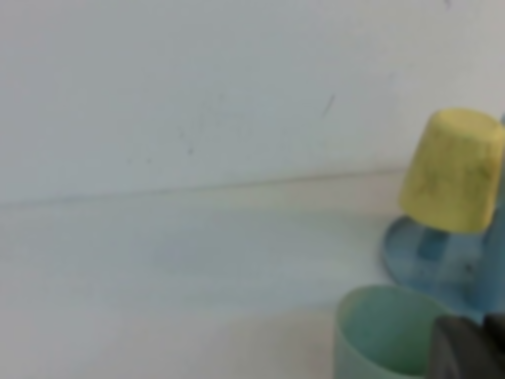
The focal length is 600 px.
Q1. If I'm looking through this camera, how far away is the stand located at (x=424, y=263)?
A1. 0.538 m

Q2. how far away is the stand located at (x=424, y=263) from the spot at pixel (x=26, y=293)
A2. 0.333 m

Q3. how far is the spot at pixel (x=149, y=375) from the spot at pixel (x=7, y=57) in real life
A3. 0.265 m

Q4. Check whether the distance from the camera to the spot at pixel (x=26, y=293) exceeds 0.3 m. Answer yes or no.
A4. yes

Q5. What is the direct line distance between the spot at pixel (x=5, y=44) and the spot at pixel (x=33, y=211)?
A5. 0.151 m

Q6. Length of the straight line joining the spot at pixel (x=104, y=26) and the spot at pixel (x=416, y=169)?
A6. 0.272 m

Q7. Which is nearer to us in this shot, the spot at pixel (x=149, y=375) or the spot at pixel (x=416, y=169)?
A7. the spot at pixel (x=149, y=375)

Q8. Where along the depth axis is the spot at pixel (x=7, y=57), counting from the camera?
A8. 0.470 m

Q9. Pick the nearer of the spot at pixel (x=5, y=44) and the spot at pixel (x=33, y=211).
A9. the spot at pixel (x=5, y=44)

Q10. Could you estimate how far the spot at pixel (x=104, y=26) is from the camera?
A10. 0.483 m

